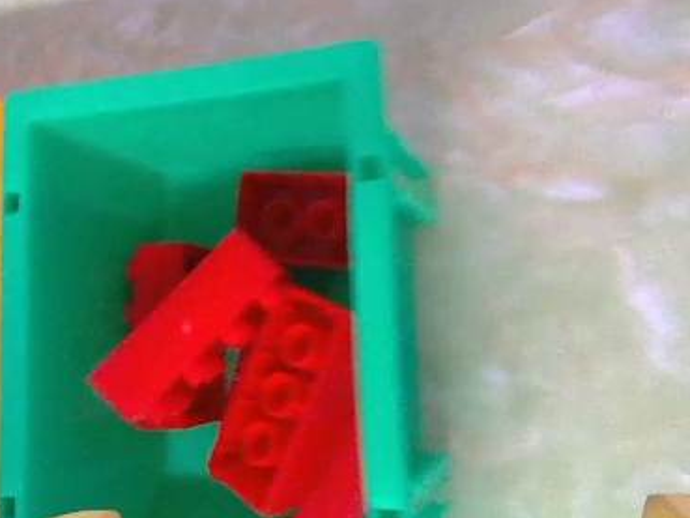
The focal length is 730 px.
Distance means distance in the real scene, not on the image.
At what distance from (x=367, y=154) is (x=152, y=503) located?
0.16 m

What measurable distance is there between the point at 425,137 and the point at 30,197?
0.439 ft

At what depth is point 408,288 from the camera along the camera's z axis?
243mm

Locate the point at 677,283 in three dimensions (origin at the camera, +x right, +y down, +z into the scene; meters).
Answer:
(0.109, 0.008, 0.234)

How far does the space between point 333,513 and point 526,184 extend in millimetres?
127

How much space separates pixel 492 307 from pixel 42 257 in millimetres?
147

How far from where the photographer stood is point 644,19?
244 millimetres

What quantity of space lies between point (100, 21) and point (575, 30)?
0.648ft

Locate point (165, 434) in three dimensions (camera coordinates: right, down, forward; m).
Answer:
(-0.068, 0.067, 0.280)

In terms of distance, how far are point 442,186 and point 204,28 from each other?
0.12 metres

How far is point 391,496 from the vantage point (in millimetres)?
179

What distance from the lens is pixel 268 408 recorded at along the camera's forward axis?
222 millimetres

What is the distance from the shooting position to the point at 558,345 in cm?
24.4

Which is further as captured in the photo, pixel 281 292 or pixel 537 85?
pixel 537 85

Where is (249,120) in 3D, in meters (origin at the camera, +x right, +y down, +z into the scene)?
(-0.029, -0.042, 0.223)

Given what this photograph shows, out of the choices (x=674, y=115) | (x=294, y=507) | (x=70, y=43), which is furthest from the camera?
(x=70, y=43)

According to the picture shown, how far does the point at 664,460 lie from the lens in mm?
231

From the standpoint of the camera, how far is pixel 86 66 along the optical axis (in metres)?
0.31

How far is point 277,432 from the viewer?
22.1 centimetres

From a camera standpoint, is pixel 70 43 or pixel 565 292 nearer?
pixel 565 292

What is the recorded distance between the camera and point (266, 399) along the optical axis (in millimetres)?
223

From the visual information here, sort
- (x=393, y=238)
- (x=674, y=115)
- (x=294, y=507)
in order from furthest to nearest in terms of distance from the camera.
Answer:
(x=674, y=115) > (x=294, y=507) > (x=393, y=238)
